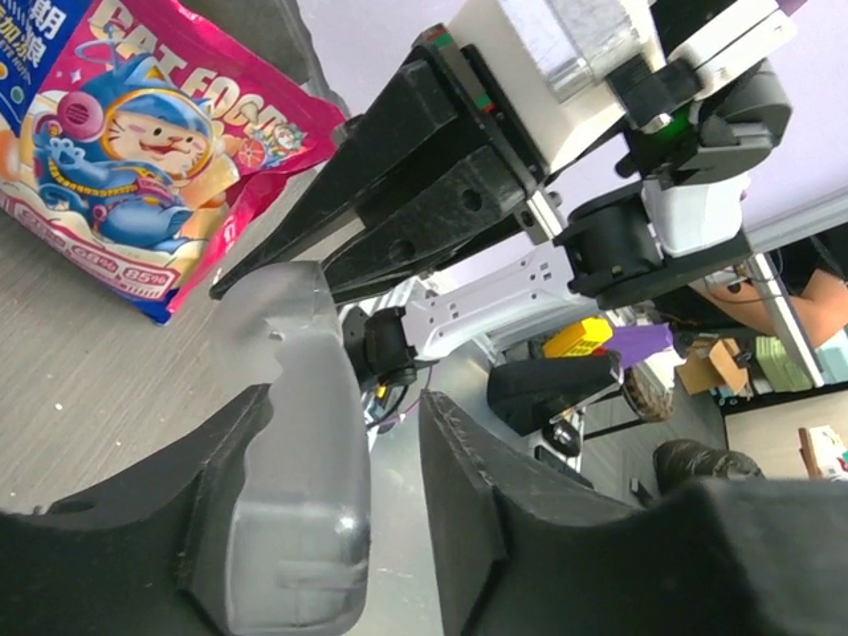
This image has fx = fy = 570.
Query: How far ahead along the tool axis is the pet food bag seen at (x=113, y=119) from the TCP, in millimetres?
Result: 285
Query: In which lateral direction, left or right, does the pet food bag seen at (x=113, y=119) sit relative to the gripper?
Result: left
